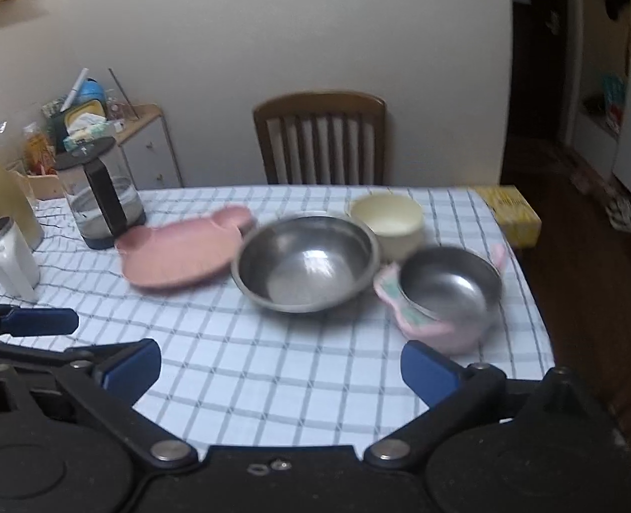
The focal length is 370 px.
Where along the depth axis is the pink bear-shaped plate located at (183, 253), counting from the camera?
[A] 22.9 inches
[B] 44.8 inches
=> [A]
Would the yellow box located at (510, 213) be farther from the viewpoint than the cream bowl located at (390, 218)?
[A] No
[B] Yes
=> [B]
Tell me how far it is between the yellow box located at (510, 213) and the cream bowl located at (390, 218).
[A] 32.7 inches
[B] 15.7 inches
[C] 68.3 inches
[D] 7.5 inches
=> [A]
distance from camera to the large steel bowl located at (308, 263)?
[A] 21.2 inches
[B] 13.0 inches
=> [A]
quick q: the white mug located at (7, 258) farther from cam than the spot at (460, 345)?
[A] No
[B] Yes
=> [B]
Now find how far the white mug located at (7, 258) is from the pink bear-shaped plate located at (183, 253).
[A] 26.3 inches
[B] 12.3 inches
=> [B]
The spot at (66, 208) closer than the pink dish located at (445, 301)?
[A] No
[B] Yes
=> [A]
